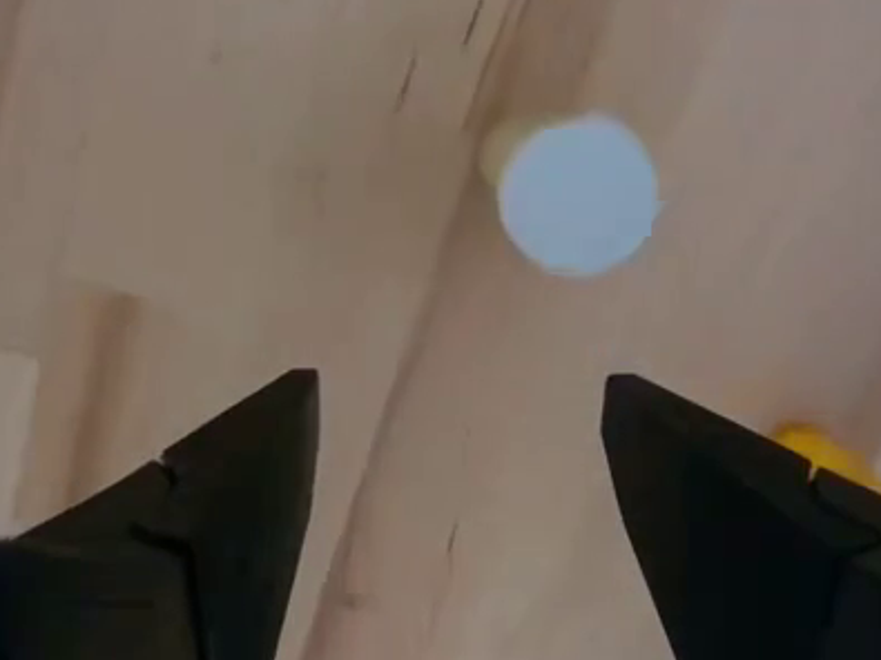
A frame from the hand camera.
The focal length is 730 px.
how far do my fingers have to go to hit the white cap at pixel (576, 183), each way 1.8 centimeters right, 3.1 centimeters up, 2.2 centimeters forward
